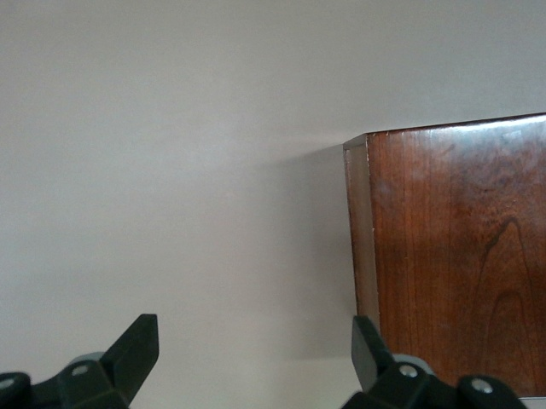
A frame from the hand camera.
Say the move that gets the fingers lined up with the wooden box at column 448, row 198. (in mm) Roughly is fine.
right 209, up 55

How far away along the pointing direction is the wooden box from the gripper fingertips, in mm? Roughly is fine. Digits only.
222

